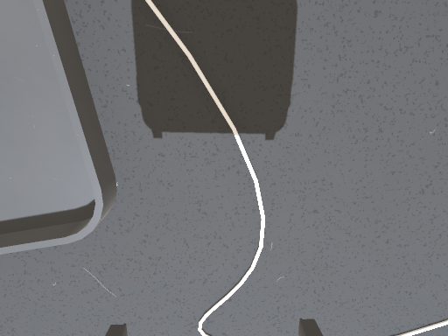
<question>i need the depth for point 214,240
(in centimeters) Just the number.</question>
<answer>24.2</answer>
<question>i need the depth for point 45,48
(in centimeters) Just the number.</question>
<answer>19.7</answer>
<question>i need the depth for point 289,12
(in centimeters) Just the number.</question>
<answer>19.5</answer>
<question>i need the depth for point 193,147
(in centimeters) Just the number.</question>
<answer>22.0</answer>
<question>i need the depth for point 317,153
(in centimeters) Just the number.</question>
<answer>22.1</answer>
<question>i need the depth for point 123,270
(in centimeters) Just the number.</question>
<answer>24.9</answer>
